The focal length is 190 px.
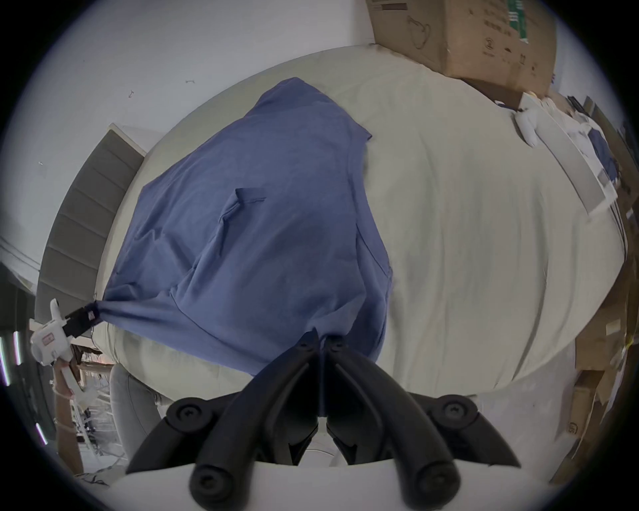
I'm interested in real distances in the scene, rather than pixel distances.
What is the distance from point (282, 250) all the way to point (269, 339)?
0.091 m

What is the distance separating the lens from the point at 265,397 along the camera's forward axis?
52mm

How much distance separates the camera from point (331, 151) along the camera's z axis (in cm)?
22.2

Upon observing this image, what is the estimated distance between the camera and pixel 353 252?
0.170m

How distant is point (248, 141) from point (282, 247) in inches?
8.89

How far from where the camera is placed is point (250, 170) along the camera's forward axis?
0.250 meters

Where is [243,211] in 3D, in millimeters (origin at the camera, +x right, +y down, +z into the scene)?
(-96, -57, 224)

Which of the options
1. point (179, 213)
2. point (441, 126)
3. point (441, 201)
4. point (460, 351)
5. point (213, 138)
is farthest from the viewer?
point (213, 138)

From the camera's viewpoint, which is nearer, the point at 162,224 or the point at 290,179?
the point at 290,179

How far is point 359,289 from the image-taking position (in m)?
0.155

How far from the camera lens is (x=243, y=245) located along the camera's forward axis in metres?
0.209

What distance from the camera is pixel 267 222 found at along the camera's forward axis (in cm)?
20.8

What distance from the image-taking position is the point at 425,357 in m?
0.128

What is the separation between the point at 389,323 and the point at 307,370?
9.7cm

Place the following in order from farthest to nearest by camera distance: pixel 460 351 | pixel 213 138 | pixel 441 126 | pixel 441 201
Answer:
pixel 213 138 > pixel 441 126 > pixel 441 201 > pixel 460 351

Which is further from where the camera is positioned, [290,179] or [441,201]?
[290,179]

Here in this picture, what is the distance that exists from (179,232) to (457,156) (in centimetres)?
42.6

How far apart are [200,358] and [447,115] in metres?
0.506

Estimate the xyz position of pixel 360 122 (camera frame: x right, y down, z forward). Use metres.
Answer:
(0.062, -0.201, 0.237)

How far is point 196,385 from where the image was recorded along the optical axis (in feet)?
0.575

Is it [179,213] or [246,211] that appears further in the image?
[179,213]

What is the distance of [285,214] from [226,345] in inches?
6.41

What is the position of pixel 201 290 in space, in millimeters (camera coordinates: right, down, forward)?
(-151, 44, 211)
